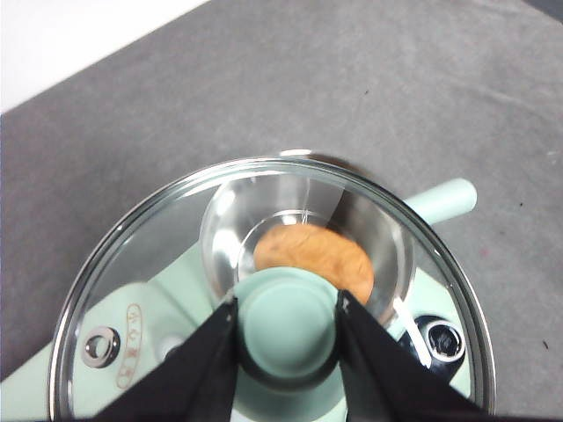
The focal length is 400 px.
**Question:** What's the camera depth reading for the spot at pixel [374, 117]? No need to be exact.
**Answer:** 53cm

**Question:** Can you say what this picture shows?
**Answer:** It shows my black gripper fingers at a mint-green knob on a clear round lid, with a metal pan holding an orange-brown oblong item seen through it.

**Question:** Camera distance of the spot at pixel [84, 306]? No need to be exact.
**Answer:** 15cm

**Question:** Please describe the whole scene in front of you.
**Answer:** A clear round lid with a metal rim and a mint-green knob fills much of my view, with my black gripper fingers on either side of the knob. Through the lid I can see a silver pan with a mint-green handle and an orange-brown oblong item in it, along with a mint-green surface that has knob-like parts. Around these is a dark grey surface, with a white area in the upper left corner.

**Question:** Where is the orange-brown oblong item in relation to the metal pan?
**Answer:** The orange-brown oblong item is inside the metal pan.

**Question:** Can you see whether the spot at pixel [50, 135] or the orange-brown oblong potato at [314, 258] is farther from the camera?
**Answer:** The spot at pixel [50, 135]

